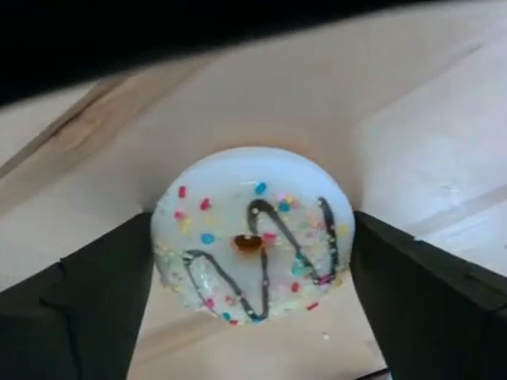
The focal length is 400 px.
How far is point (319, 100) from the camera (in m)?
0.09
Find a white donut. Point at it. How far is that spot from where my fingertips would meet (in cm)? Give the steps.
Where the fingertips would meet: at (254, 232), depth ~ 11.0 cm
White donut: at (254, 214), depth ~ 8.8 cm
Forward = object depth - fingertip depth = 8.8 - 11.0 = -2.2 cm
Right of the fingertips ~ -0.2 cm
Down from the fingertips ~ -0.8 cm
Straight-line distance = sqrt(forward**2 + right**2 + down**2) = sqrt((-2.2)**2 + (-0.2)**2 + (-0.8)**2) = 2.3 cm
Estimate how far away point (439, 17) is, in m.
0.08
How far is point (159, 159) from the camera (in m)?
0.10
